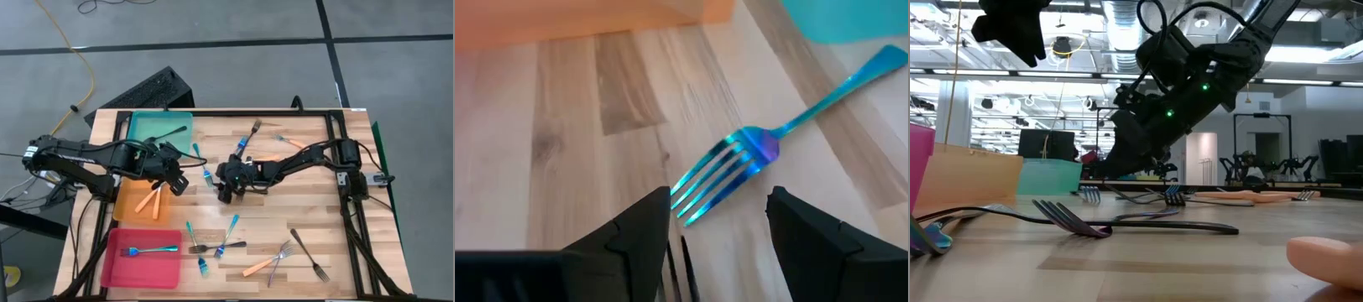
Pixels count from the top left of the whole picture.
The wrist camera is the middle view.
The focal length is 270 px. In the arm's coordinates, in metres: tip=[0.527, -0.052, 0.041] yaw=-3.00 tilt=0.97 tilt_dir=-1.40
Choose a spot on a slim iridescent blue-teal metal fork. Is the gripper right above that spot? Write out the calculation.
Slim iridescent blue-teal metal fork: pixel (757, 151)
Spot straight below the gripper: (716, 227)
Error right in the picture: about 0.022 m
Error up in the picture: about 0.031 m
Picture right, in the arm's axes = (cos(yaw), sin(yaw)) = (cos(-3.00), sin(-3.00)) = (-0.990, -0.141)
Picture up, in the arm's axes = (-sin(yaw), cos(yaw)) = (0.141, -0.990)
Move = error right * picture right + error up * picture up = 0.022 * (-0.990, -0.141) + 0.031 * (0.141, -0.990) = (-0.017, -0.034) m
Goal = tip + move = (0.527, -0.052) + (-0.017, -0.034) = (0.510, -0.086) m
Distance to move = sqrt((-0.017)^2 + (-0.034)^2) = 0.038 m
Lined up (within 0.02 m)? 0.038 >= 0.02, so no
